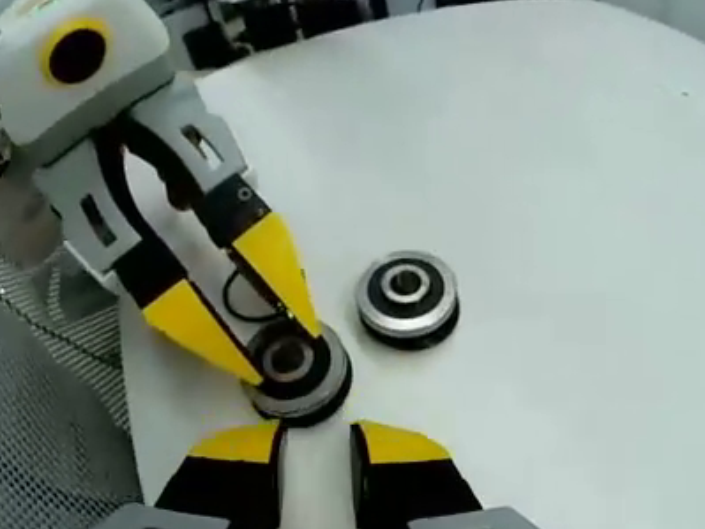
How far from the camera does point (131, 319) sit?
0.18 meters

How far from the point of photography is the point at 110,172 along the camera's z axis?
133 millimetres

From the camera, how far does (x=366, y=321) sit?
0.15 metres

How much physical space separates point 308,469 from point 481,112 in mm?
283

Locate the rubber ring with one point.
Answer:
[334,400]

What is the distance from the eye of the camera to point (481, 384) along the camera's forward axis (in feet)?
0.45

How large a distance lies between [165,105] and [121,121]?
0.02 metres

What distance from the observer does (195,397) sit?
0.15 metres

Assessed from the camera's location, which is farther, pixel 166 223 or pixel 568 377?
pixel 166 223

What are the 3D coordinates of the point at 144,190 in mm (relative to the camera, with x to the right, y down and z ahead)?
(-177, -61, 278)

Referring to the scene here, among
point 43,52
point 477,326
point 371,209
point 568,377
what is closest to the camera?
point 43,52

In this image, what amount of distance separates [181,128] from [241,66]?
1.412 ft

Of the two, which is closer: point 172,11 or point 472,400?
point 472,400

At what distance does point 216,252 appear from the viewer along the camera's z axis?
0.21 m

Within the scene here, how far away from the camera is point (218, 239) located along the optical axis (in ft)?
0.46

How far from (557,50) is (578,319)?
1.374 feet

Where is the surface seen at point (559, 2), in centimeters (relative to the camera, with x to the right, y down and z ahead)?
(51.7, -60.5, 63.0)

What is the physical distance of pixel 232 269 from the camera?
20.1 cm
